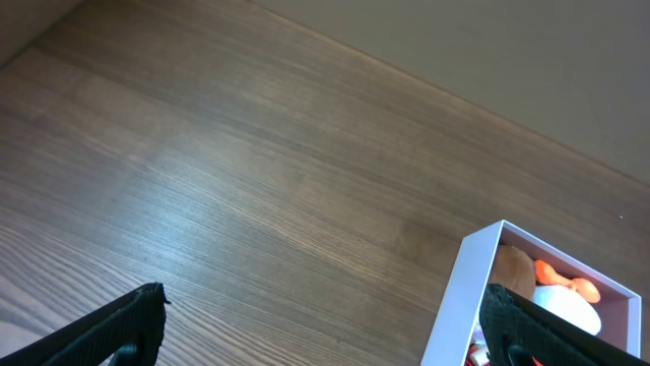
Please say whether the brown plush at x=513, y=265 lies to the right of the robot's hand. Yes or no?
yes
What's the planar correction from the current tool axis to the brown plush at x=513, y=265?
22.6 cm right; 19.0 cm down
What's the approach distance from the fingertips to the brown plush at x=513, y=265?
24.0 cm
